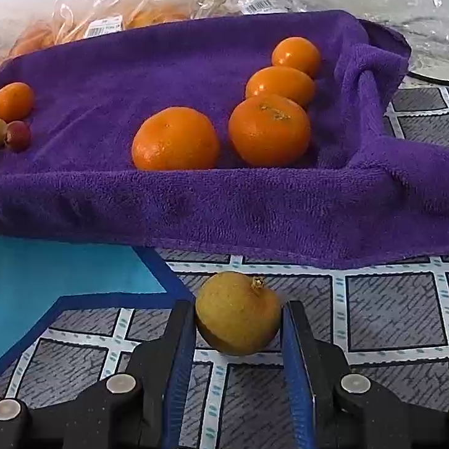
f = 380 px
The brownish-green fruit @ (238,314) is roughly 2.6 centimetres across.
In this photo, of the brownish-green fruit @ (238,314) and the mandarin @ (269,130), the one closer to the camera is the brownish-green fruit.
Seen from the camera, the plush purple towel lies at a depth of 13.4 centimetres.
